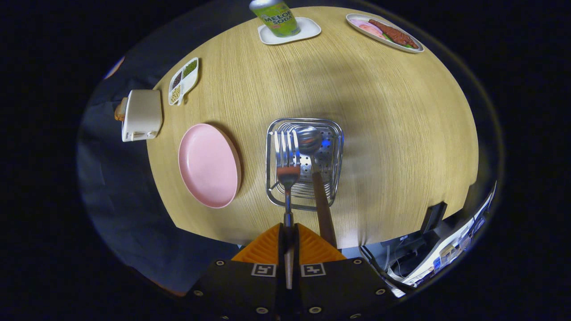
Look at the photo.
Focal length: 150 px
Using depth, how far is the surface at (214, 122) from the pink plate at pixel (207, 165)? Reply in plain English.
It comes to 11.5 centimeters.

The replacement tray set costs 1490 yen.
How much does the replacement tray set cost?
1490 yen

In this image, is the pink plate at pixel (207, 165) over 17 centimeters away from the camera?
Yep.

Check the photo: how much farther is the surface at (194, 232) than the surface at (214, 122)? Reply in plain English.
16.3 centimeters, approximately.

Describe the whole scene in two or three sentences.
A fisheye view looks down on a light wooden table with a pink plate, a metal tray and a green can standing on a white dish. Towards the far side there is a plate of food, and a small divided white dish sits on the left. A gripper with orange fingers reaches in from the bottom edge.

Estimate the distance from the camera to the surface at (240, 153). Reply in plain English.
Depth: 27.8 centimeters.

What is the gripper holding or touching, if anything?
A fork

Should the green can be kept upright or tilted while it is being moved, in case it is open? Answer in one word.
Upright

